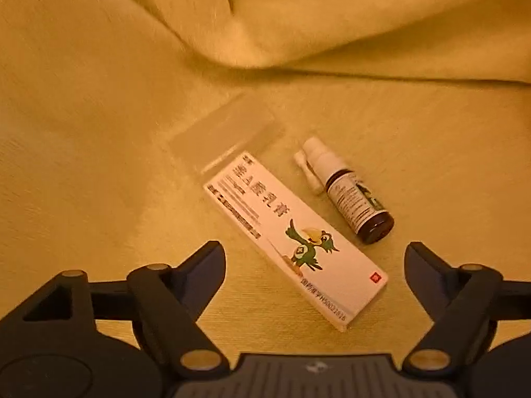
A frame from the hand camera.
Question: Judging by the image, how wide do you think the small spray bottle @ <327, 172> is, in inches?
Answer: 0.9 inches

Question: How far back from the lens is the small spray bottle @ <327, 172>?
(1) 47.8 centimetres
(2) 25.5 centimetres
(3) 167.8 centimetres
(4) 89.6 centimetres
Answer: (2)

